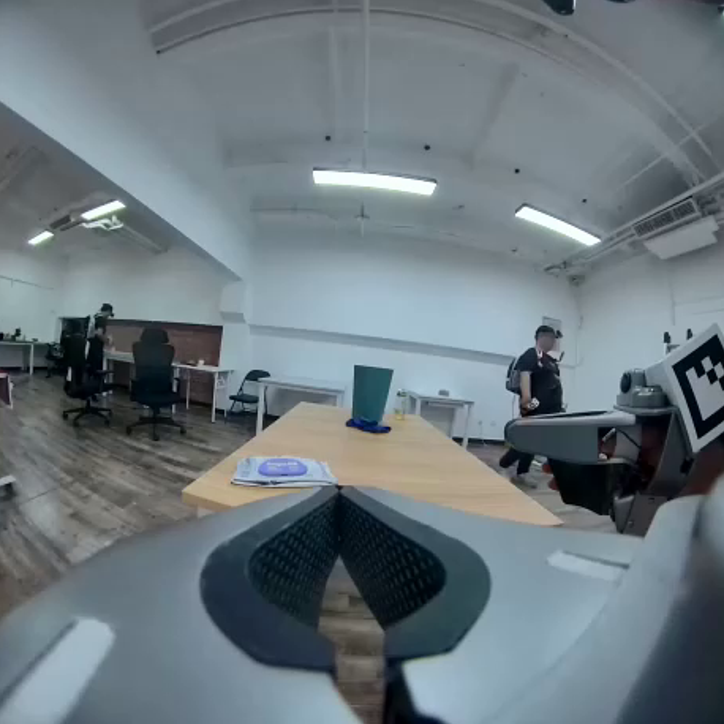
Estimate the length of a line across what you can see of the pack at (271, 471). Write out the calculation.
Actual size ~ 22.0 cm
Opposite edges: (234, 471), (331, 471)
Apparent size = 331 - 234 = 97 px
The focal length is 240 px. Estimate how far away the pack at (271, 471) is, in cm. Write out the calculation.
Depth = focal length * actual size / apparent size = 240 * 22.0 / 97 = 54.4 cm
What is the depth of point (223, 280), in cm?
358.5
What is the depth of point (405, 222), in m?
3.018
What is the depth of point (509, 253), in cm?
312.6
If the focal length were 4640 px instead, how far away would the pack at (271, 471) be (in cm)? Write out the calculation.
Depth = focal length * actual size / apparent size = 4640 * 22.0 / 97 = 1052.4 cm
